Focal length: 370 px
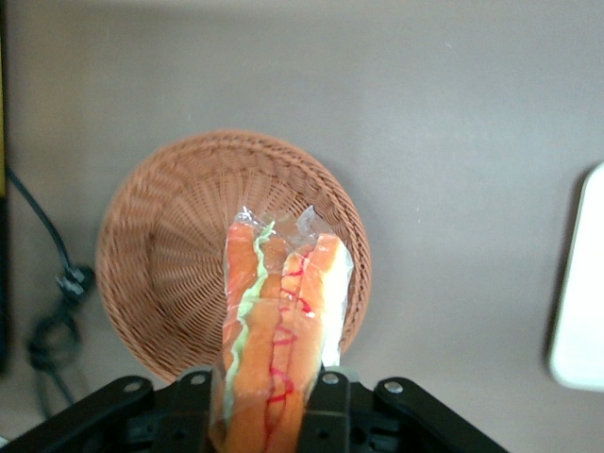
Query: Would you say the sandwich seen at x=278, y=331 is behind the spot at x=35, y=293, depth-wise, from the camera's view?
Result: Nope
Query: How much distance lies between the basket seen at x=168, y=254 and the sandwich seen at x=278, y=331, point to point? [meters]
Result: 0.348 m
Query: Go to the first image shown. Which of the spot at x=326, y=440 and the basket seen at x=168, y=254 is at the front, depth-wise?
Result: The spot at x=326, y=440
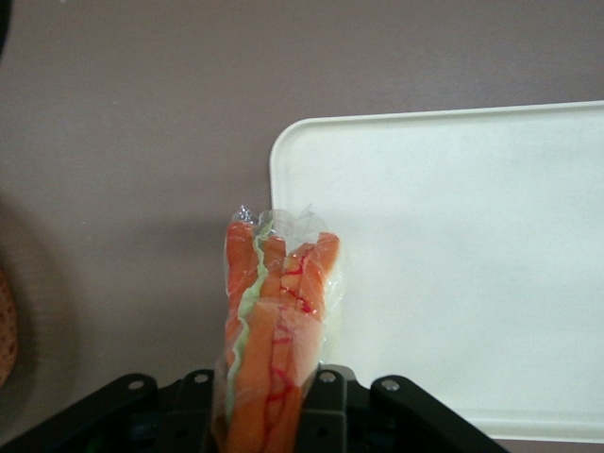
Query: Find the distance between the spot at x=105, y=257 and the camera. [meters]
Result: 0.331 m
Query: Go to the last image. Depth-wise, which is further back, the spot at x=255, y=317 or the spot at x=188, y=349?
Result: The spot at x=188, y=349
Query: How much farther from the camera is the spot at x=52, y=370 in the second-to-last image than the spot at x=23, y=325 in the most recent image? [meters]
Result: 0.107 m
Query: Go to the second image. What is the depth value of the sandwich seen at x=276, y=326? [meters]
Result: 0.116 m
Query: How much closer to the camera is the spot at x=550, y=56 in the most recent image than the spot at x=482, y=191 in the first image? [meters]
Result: 0.156 m
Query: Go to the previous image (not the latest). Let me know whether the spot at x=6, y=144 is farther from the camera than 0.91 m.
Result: Nope
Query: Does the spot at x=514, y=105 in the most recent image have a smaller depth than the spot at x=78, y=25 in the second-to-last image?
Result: Yep
